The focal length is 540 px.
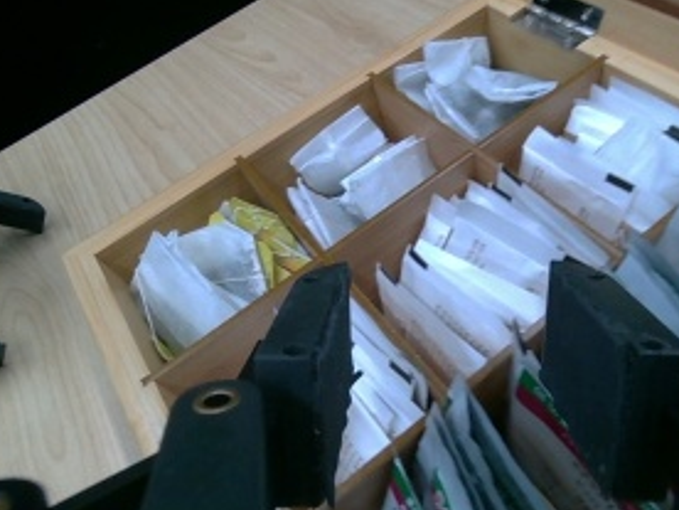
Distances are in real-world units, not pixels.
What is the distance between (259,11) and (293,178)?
0.273 meters

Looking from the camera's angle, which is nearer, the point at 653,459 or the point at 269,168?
the point at 653,459

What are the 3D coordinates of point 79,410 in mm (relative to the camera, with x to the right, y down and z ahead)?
(-125, 76, 274)

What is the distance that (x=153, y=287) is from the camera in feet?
0.695

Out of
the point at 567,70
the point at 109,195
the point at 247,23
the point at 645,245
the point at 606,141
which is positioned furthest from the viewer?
the point at 247,23

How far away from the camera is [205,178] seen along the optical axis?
230 mm

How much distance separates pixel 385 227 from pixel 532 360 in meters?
0.078

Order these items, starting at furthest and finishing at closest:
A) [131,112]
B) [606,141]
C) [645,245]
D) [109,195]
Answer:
[131,112] > [109,195] > [606,141] > [645,245]

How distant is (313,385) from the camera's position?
72mm

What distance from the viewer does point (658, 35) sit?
7.62 inches

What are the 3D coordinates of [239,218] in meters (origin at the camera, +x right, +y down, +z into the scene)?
(-0.038, -0.014, 0.216)

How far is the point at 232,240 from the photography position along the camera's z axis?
0.694 ft

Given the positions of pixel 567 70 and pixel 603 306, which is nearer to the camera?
pixel 603 306

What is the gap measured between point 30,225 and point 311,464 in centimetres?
34.2

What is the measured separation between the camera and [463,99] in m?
0.229

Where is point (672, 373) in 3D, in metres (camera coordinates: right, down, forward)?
(0.044, 0.016, 0.065)

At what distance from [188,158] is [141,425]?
229mm

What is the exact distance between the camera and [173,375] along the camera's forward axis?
182 millimetres

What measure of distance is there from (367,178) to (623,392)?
15.9 centimetres

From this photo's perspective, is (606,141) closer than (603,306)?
No

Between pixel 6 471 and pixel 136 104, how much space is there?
0.863 ft

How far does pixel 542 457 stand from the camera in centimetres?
14.0

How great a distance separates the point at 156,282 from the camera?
0.692ft
